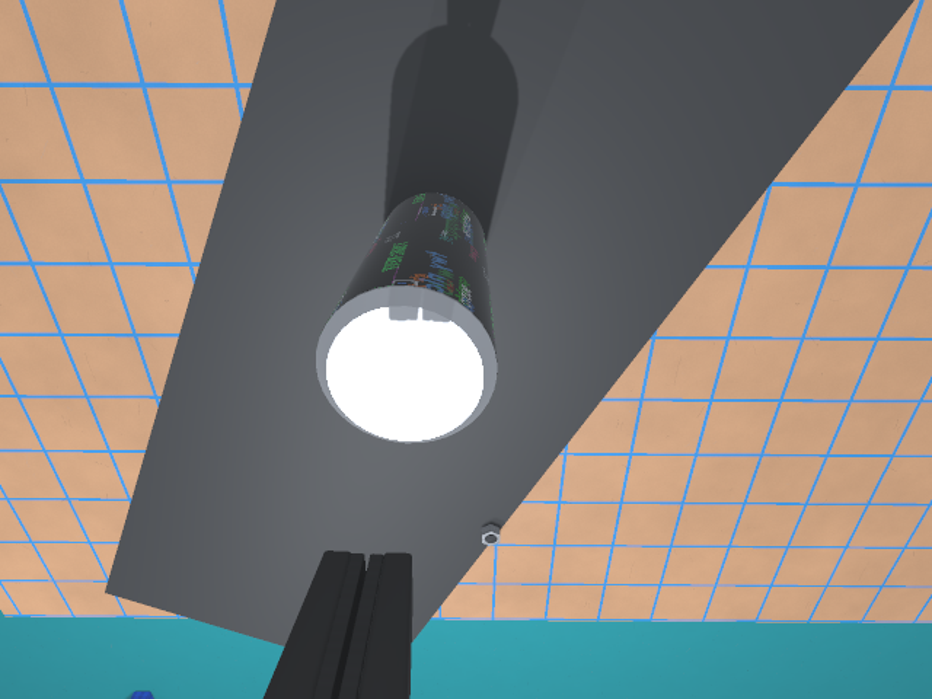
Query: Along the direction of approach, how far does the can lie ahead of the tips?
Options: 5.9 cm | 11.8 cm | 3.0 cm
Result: 5.9 cm
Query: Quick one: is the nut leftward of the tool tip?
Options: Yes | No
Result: No
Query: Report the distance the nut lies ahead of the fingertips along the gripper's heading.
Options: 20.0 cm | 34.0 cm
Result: 20.0 cm
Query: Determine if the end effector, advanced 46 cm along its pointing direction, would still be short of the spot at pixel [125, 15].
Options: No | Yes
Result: No
